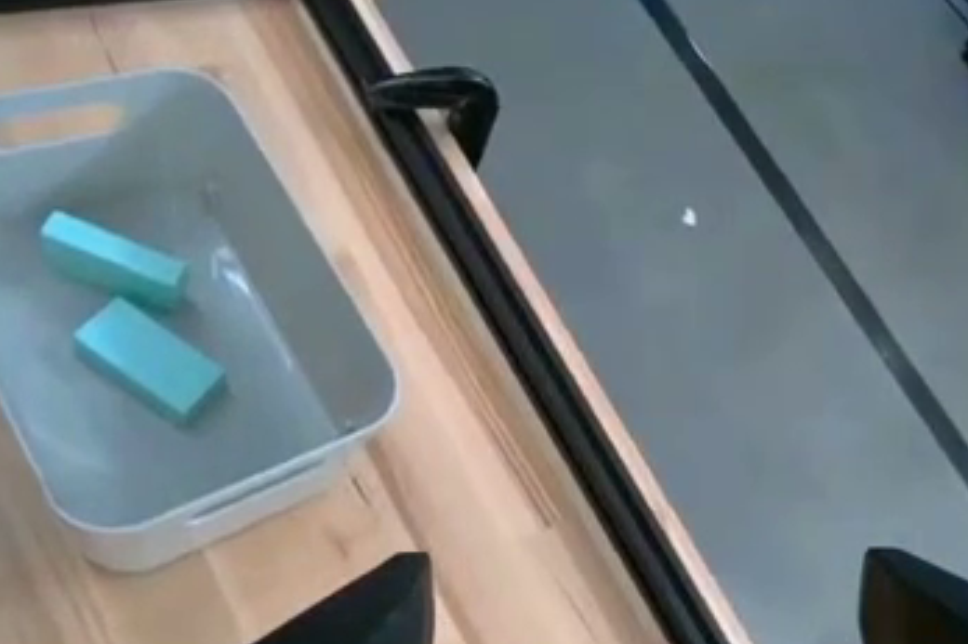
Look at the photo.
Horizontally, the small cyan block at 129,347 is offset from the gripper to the left.
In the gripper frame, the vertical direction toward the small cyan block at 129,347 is down.
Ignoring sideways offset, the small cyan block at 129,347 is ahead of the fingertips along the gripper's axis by 29.9 centimeters.
